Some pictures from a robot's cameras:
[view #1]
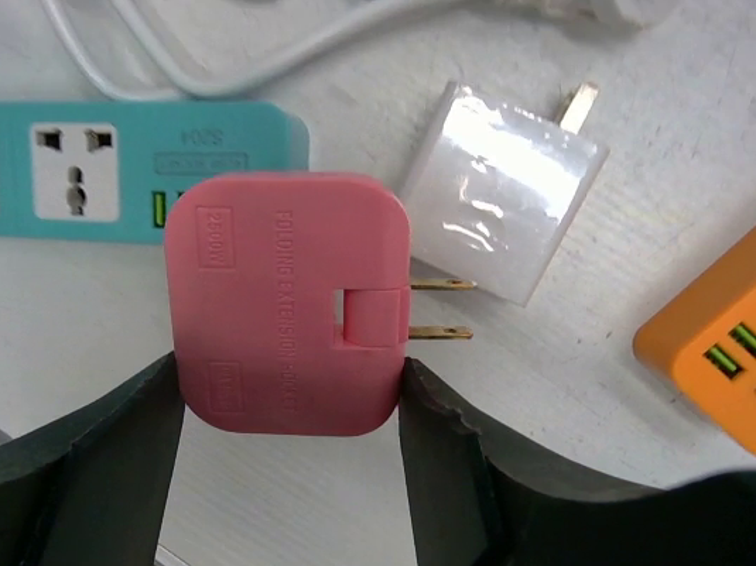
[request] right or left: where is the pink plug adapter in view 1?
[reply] left
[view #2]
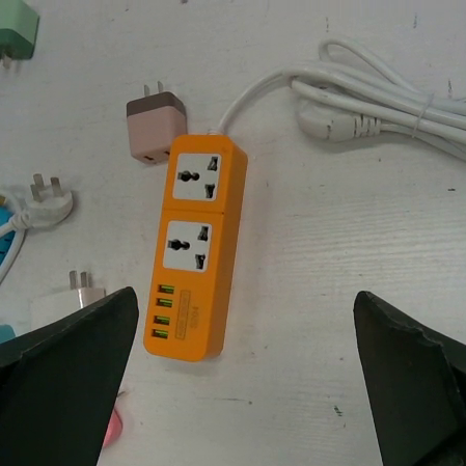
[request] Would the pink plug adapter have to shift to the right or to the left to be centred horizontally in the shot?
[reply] right
